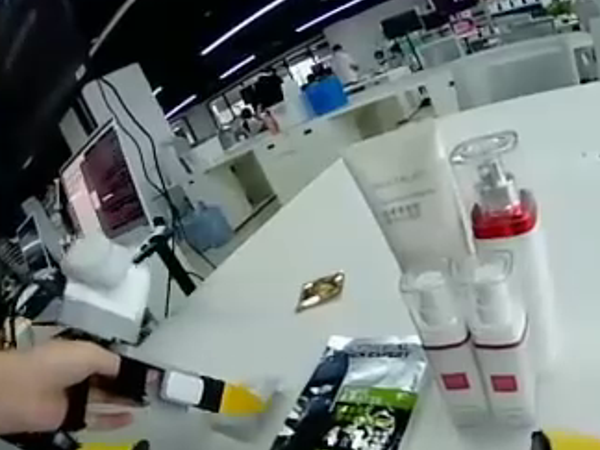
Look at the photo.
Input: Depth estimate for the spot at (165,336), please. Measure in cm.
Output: I'd estimate 60.6 cm.
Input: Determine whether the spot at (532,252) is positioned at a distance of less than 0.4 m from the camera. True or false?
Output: true
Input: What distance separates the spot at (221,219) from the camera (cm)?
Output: I'd say 369.3 cm.
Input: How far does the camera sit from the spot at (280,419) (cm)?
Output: 31.2 cm or so.
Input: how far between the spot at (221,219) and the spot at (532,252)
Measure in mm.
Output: Approximately 3619 mm.
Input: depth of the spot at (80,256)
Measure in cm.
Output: I'd estimate 25.0 cm.
